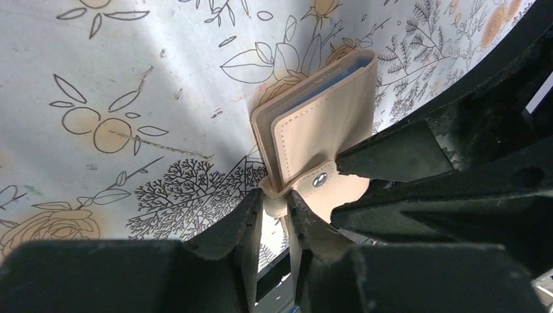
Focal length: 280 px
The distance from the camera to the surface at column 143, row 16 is 0.083 m.
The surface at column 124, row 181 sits 0.103 m from the camera.
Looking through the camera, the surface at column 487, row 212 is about 0.107 m away.
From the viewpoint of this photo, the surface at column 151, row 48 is 0.089 m away.
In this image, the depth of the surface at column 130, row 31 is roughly 0.083 m.
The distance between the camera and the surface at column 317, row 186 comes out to 0.162 m.
